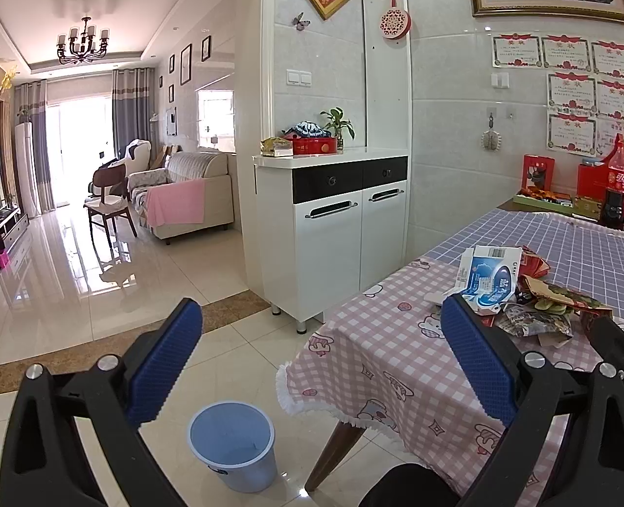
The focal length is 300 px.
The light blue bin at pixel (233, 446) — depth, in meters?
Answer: Approximately 0.857 meters.
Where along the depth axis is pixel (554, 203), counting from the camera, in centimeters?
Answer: The camera is 95.7 centimeters from pixel (554, 203).
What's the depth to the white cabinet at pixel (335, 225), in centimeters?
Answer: Its depth is about 144.9 centimeters.
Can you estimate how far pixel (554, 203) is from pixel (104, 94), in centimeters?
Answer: It comes to 664.0 centimeters.
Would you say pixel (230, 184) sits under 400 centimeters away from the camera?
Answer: Yes.
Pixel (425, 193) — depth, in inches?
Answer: Pixel (425, 193) sits about 68.8 inches away.
